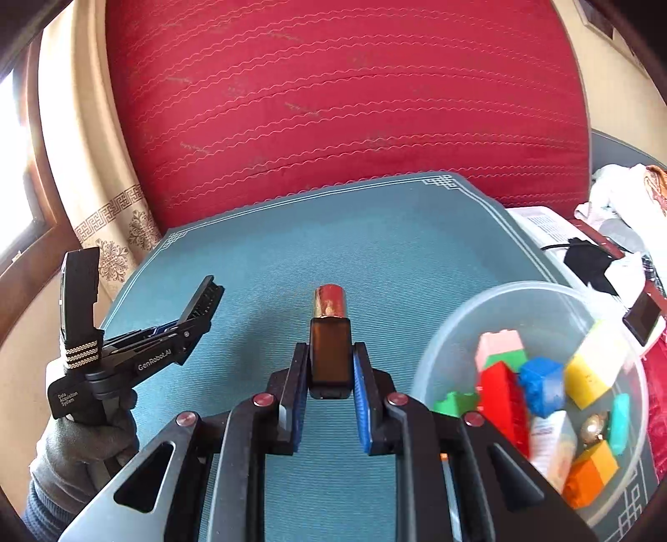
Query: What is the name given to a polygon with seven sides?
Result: A heptagon
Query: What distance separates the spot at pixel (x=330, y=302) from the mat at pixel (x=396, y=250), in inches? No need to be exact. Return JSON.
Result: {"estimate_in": 9}
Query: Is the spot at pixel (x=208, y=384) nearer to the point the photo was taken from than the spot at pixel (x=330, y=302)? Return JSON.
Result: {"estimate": false}
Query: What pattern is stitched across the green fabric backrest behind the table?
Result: The backrest is red rather than green, and it is stitched with wavy horizontal lines.
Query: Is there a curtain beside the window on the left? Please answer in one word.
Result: Yes
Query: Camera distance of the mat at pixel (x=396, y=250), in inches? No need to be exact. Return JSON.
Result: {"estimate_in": 13}
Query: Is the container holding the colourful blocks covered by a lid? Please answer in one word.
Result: No
